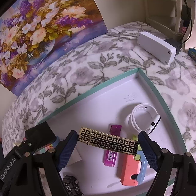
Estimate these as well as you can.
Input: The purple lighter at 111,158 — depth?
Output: 13.6 centimetres from the camera.
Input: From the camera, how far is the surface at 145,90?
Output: The camera is 17.3 centimetres from the surface at 145,90.
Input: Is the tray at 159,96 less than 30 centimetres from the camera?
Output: yes
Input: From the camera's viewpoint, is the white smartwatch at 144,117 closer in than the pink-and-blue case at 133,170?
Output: no
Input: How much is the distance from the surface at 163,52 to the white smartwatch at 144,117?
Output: Estimated: 16.5 centimetres.
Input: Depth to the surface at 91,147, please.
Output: Its depth is about 16.7 centimetres.
